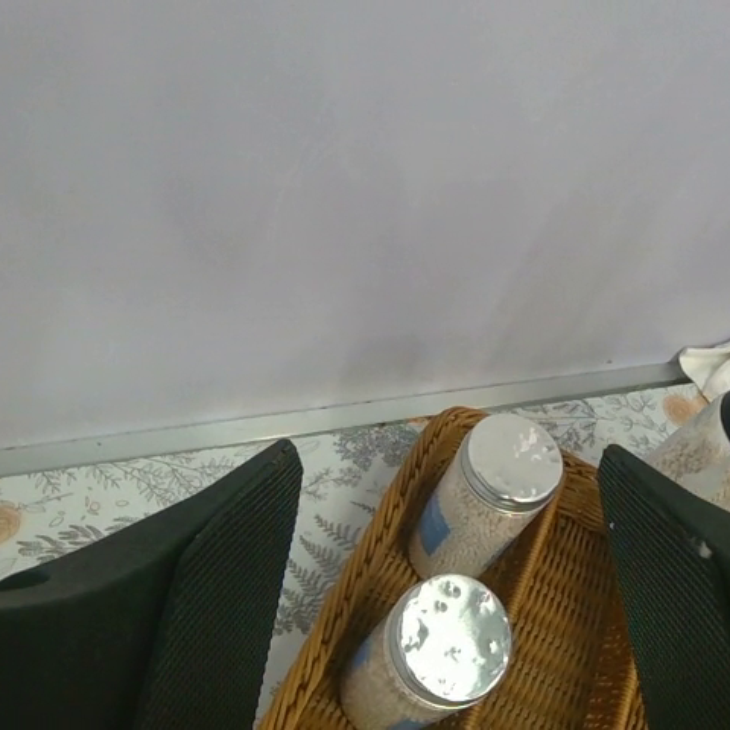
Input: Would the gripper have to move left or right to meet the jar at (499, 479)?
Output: right
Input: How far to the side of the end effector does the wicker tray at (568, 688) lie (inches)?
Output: right by 3 inches
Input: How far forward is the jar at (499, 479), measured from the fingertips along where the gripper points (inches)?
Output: 4 inches
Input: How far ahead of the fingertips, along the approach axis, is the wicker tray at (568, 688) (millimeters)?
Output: 41 millimeters
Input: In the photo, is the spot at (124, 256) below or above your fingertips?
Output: above
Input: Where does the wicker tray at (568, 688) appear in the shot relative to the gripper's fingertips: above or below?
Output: below
